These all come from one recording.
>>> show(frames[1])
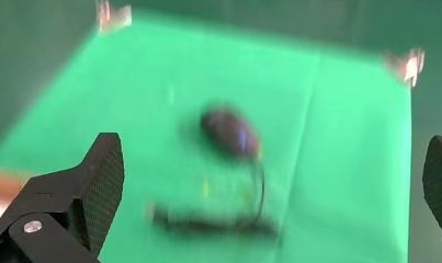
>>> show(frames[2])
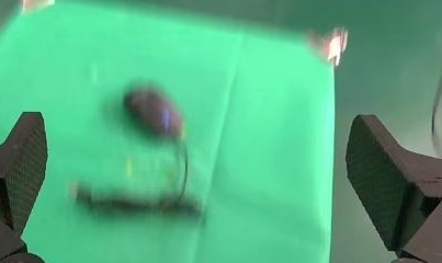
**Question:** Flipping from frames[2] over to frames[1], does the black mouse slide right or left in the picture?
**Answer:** right

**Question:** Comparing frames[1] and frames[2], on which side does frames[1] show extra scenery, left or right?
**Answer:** left

